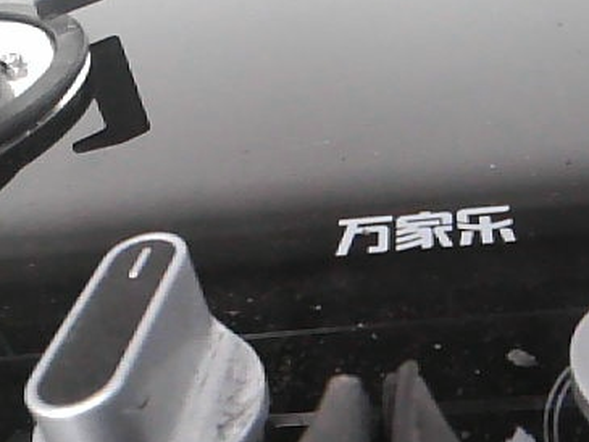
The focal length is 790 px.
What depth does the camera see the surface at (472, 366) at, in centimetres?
Roughly 17.6 centimetres.
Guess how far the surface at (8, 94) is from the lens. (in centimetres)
Maybe 32.2 centimetres.
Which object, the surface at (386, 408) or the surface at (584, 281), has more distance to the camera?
The surface at (584, 281) is the farther one.
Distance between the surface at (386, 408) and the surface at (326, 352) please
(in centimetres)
About 9.2 centimetres.
